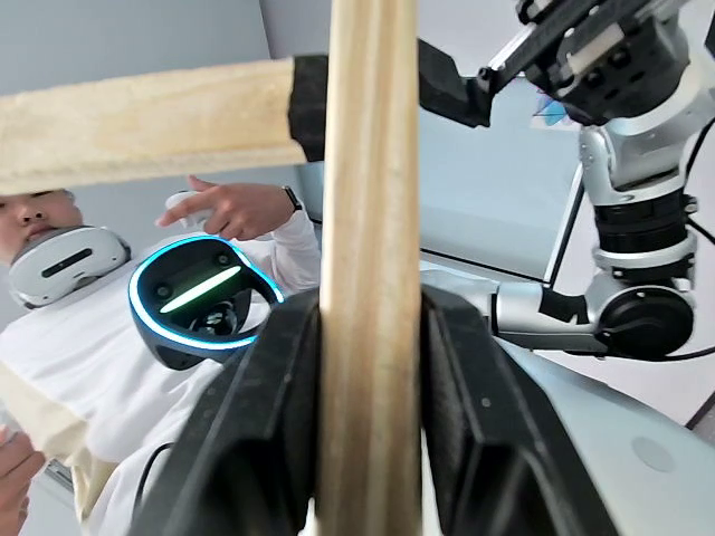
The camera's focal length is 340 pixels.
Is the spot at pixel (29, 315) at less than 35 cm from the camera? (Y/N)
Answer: N
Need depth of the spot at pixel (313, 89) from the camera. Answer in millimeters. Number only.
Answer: 94
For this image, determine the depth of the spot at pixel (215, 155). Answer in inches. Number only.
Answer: 3.9
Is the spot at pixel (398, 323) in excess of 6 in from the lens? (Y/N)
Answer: N
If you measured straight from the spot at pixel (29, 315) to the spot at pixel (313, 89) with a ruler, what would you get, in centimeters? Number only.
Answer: 96.6
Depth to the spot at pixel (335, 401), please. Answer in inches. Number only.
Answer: 2.8
